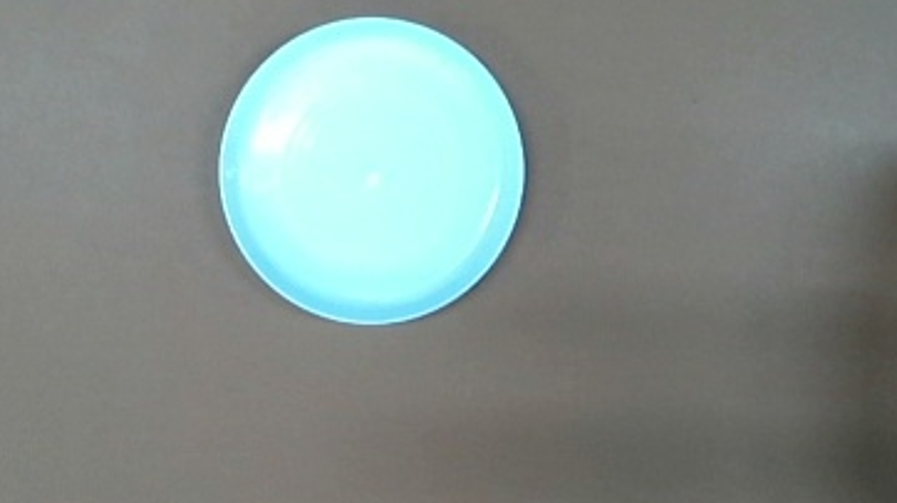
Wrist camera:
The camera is 24.0 inches above the table.
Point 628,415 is 0.0 inches above the table.
